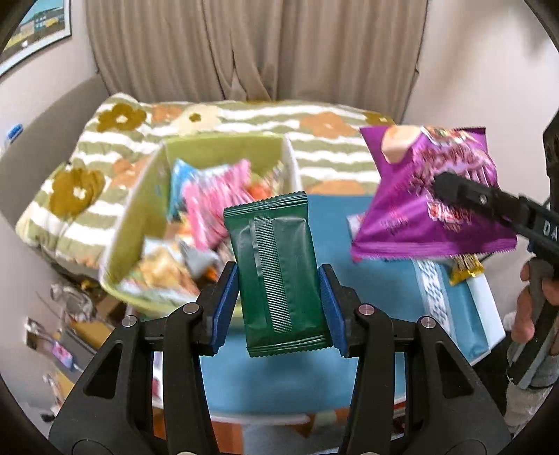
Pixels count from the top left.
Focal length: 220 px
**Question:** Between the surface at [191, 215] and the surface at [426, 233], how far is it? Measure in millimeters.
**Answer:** 298

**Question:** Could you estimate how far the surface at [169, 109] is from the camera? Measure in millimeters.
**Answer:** 1066

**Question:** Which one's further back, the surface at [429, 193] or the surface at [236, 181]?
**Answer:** surface at [236, 181]

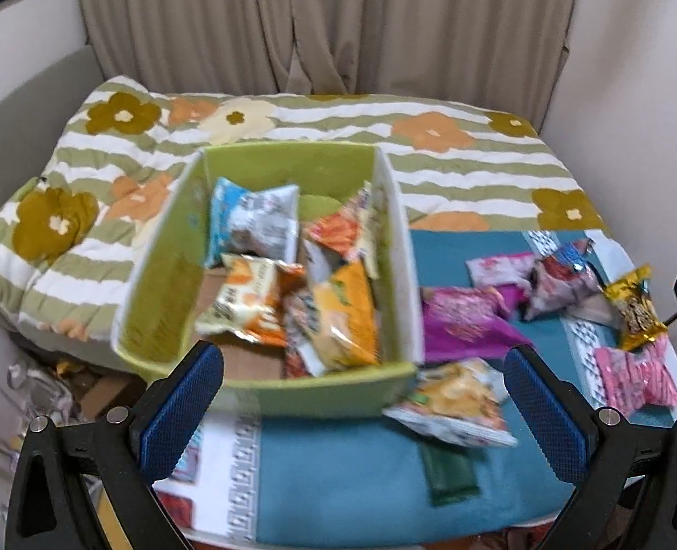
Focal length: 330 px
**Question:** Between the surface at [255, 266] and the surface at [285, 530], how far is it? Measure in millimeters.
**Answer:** 277

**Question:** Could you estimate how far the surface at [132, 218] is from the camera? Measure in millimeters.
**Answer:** 732

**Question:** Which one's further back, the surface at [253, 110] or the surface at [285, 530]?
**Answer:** surface at [253, 110]

